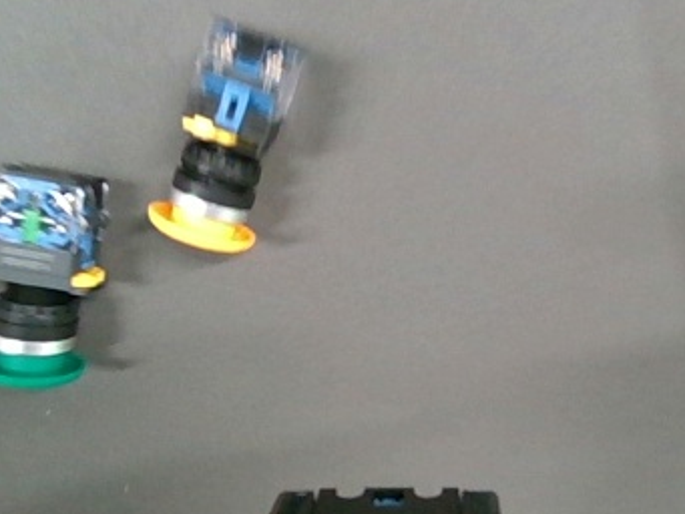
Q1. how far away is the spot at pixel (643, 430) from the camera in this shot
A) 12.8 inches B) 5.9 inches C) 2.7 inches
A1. A

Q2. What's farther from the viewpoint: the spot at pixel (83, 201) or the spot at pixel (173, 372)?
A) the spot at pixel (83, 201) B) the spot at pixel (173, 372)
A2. B

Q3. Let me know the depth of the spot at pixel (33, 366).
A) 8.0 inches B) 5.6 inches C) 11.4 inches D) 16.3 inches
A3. C

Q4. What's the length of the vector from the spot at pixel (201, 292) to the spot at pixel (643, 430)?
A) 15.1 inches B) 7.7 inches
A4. B

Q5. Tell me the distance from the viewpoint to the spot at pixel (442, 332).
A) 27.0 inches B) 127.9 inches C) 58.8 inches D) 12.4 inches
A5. D

